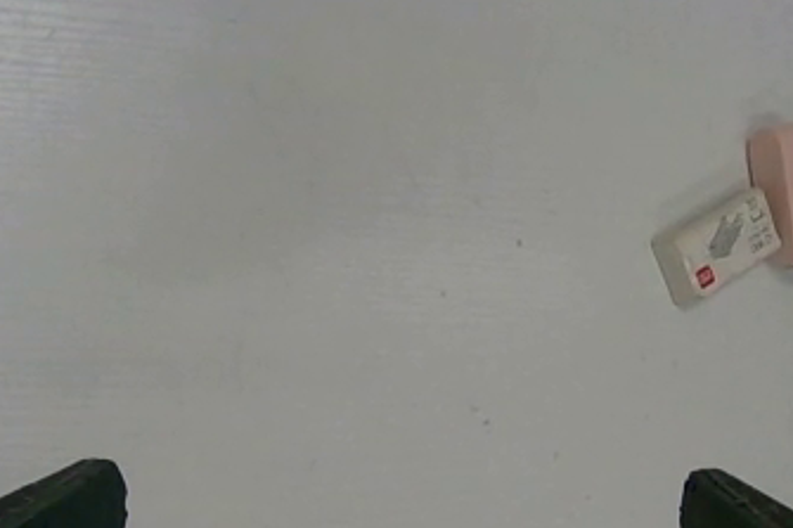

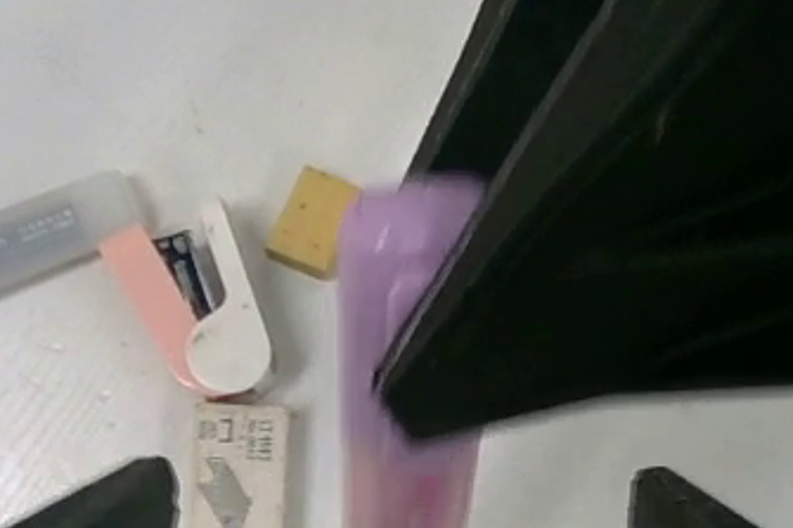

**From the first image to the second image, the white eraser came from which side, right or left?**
right

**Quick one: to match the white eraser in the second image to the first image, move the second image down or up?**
up

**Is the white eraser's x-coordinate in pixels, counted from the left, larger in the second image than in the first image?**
no

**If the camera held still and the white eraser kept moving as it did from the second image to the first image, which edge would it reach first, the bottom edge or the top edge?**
the top edge

